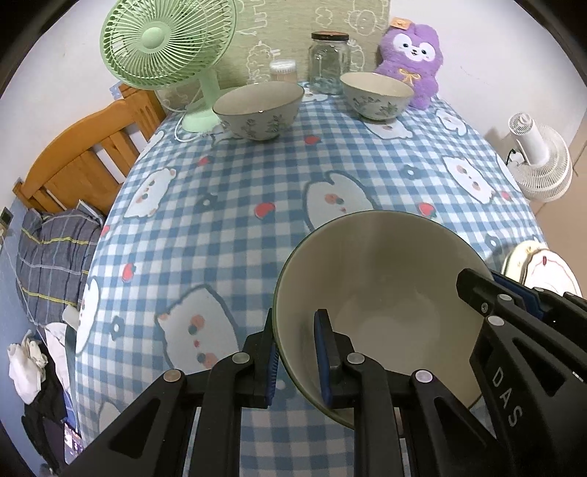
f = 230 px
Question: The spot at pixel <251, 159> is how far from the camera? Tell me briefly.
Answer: The spot at pixel <251, 159> is at a depth of 281 millimeters.

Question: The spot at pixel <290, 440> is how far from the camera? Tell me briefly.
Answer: The spot at pixel <290, 440> is at a depth of 136 millimeters.

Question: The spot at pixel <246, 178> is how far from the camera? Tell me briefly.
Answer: The spot at pixel <246, 178> is at a depth of 264 millimeters.

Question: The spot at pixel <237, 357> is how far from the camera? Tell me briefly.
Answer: The spot at pixel <237, 357> is at a depth of 77 millimeters.

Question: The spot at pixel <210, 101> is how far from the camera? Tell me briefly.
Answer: The spot at pixel <210, 101> is at a depth of 335 millimeters.

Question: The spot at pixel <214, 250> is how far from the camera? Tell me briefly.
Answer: The spot at pixel <214, 250> is at a depth of 219 millimeters.

